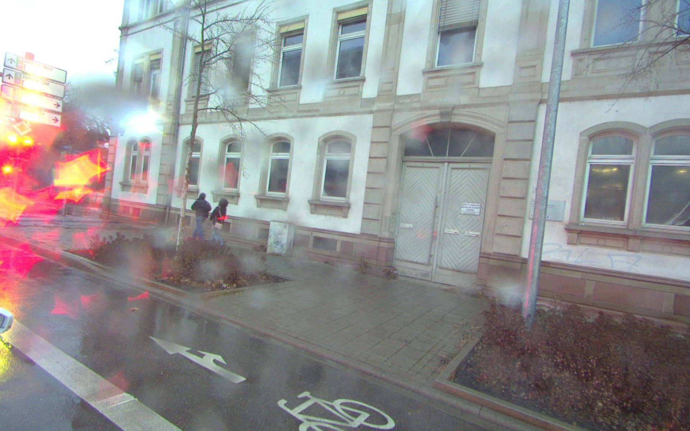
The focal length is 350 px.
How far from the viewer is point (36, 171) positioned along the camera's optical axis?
58.9 m

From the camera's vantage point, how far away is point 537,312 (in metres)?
5.04

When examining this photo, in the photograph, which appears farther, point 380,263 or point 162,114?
point 162,114

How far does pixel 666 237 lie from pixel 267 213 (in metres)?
10.4

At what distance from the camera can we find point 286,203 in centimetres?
1177

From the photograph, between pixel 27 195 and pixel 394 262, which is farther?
pixel 27 195

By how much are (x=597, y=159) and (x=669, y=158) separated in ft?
3.85

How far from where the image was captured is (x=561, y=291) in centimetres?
759

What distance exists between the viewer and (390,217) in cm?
987

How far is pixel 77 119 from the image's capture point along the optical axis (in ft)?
47.1

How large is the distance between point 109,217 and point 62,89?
5969mm

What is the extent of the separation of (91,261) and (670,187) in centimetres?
1187

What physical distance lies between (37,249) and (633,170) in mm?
13303

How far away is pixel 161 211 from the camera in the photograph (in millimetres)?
15156

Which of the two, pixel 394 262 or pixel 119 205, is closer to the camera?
pixel 394 262

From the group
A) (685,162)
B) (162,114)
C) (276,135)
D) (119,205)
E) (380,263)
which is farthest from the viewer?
(119,205)

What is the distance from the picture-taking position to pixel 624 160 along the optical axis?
7353 millimetres

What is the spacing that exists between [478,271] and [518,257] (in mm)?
1169

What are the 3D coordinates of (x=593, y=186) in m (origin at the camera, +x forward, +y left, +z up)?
(7.61, -5.30, 0.80)

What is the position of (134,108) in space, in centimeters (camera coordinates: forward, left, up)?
(1678, 1004, 532)

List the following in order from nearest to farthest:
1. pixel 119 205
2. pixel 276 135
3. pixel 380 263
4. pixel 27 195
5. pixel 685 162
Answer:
pixel 685 162, pixel 380 263, pixel 276 135, pixel 119 205, pixel 27 195

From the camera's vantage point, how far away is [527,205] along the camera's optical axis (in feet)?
26.4

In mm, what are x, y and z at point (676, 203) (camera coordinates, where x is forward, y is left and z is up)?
(6880, -6398, 414)
